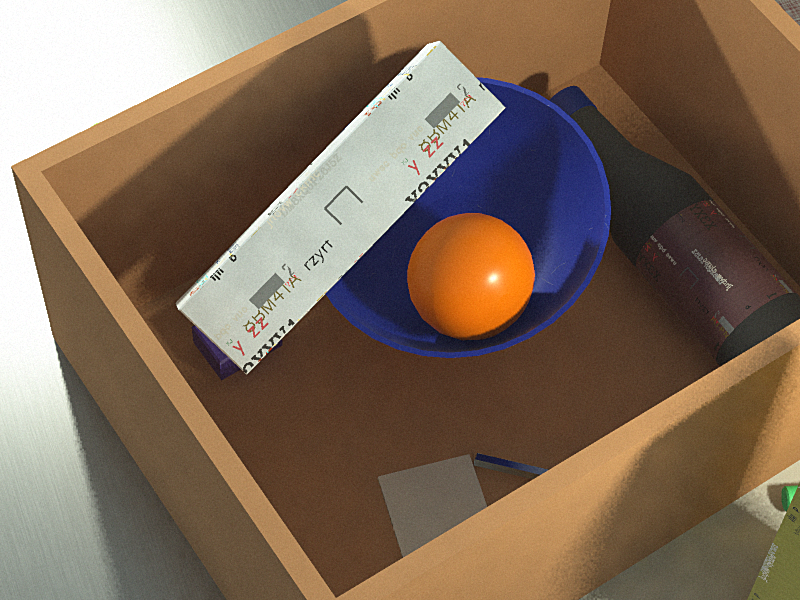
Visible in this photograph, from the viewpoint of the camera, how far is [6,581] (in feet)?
3.463

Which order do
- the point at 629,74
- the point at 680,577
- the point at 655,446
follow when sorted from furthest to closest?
the point at 629,74 → the point at 680,577 → the point at 655,446

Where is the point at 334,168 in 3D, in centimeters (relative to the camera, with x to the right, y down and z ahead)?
(-3.3, -6.7, 98.9)

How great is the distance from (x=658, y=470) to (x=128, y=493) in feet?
0.996

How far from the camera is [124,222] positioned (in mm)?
1069

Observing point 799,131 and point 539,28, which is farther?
point 539,28

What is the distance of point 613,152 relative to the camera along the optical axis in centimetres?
115.6

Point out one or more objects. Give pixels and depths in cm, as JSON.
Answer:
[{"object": "tile", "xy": [430, 500], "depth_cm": 108.0}]

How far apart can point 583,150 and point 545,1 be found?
146mm

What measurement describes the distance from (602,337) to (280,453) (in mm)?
202

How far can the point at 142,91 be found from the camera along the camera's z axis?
123.2cm

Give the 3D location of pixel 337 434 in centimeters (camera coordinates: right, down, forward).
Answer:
(-3.5, 7.6, 110.4)

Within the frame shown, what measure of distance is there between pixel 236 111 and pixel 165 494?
0.211 meters

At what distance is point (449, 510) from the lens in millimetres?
1077

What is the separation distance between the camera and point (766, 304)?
3.563 ft

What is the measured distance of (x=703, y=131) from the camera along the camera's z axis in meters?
1.175

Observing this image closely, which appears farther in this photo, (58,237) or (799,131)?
(799,131)

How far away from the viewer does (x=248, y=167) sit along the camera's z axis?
1100 millimetres
